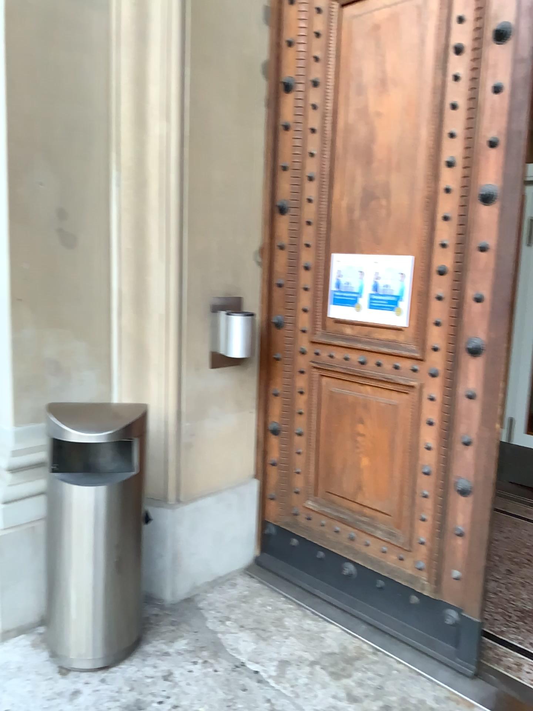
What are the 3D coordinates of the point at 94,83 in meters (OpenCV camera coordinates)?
(-0.76, -1.18, 2.64)

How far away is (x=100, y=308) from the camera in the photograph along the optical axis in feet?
9.06

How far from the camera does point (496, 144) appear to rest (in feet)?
7.00

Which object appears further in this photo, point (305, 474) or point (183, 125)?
point (305, 474)

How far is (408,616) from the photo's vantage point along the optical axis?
2598 mm

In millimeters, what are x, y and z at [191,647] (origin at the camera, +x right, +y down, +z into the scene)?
(-316, 1280, 2533)

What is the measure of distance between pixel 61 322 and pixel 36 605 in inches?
49.5

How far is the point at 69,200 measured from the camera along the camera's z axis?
2656 mm

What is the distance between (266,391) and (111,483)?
1.02m

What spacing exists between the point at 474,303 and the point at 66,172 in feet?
6.00

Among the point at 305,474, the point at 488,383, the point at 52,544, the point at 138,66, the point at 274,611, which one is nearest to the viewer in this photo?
the point at 488,383

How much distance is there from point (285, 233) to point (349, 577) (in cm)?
170

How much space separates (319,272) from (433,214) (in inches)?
24.7

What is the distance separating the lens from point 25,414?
2623 mm

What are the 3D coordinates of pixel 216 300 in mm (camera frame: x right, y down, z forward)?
(-235, -230, 2852)

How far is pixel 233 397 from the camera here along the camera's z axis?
300cm

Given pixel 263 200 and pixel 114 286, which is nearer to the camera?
pixel 114 286

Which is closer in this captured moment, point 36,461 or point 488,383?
point 488,383

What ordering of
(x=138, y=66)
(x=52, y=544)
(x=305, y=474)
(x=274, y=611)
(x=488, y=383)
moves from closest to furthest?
1. (x=488, y=383)
2. (x=52, y=544)
3. (x=138, y=66)
4. (x=274, y=611)
5. (x=305, y=474)

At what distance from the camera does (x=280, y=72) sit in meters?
2.82

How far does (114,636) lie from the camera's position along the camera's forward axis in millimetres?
2379

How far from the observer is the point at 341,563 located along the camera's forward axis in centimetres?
286

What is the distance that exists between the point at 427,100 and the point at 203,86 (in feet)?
3.27
